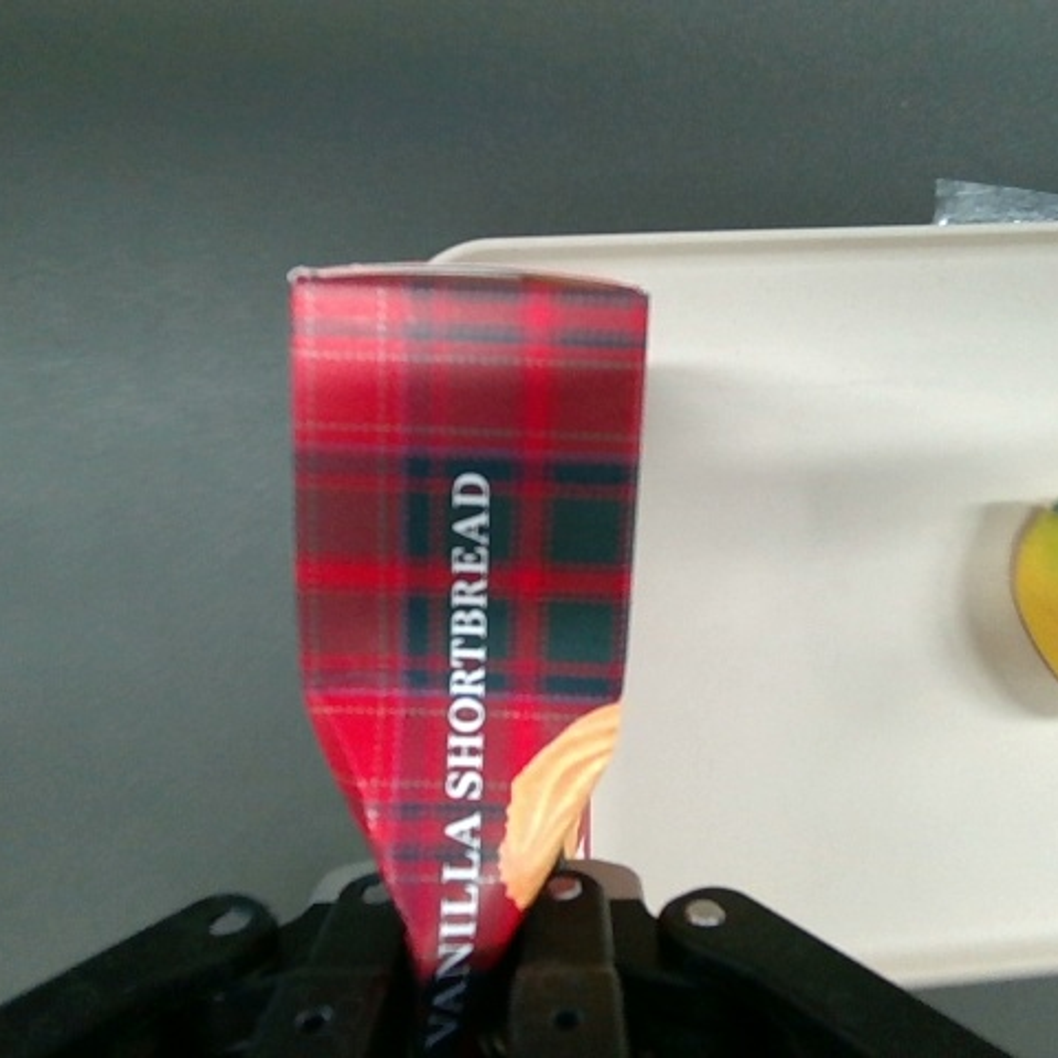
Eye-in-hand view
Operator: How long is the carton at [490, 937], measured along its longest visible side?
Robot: approx. 3.2 inches
